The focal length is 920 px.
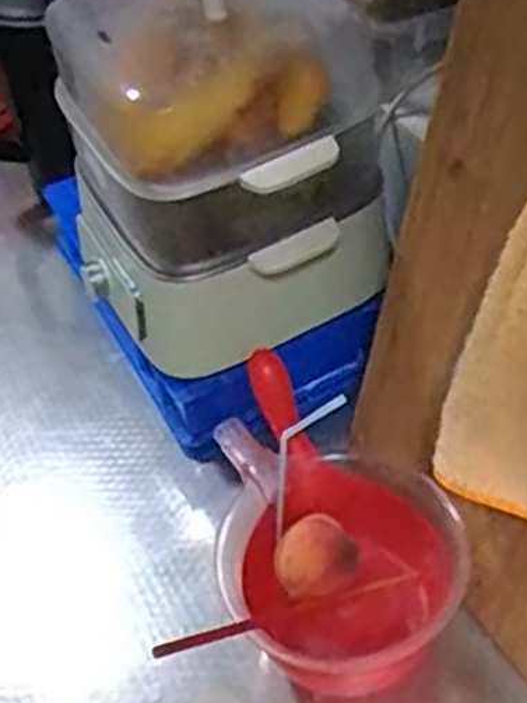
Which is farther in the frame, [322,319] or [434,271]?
[322,319]

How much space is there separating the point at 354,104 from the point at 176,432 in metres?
0.332

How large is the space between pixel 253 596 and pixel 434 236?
0.293m

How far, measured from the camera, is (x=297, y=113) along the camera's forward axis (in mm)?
660

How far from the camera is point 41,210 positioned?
1.113 m

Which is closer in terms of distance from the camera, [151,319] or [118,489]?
[151,319]

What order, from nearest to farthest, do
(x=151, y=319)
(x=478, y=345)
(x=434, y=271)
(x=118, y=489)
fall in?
(x=478, y=345) < (x=434, y=271) < (x=151, y=319) < (x=118, y=489)

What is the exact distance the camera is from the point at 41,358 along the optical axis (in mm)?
977

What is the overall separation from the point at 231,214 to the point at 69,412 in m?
0.311

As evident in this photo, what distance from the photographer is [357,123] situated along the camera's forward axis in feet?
2.217

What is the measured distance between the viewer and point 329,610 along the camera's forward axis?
0.663m

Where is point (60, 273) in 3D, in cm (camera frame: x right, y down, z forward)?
(-23.6, -9.1, 107.9)

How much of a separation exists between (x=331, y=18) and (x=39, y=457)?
47.4 centimetres

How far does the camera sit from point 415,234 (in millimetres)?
634

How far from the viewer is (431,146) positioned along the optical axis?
23.60 inches

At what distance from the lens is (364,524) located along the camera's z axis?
27.27 inches

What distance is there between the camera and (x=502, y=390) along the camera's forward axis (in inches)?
21.33

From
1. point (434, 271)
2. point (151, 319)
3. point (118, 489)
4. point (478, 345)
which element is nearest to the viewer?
point (478, 345)

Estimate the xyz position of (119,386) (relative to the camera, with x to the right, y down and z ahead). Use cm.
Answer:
(-14.0, 3.4, 90.4)

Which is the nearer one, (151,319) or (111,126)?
(111,126)

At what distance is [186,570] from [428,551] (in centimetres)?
20.1

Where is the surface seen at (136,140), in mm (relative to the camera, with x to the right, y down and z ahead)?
(-87, -145, 633)

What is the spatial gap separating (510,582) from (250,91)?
0.396m
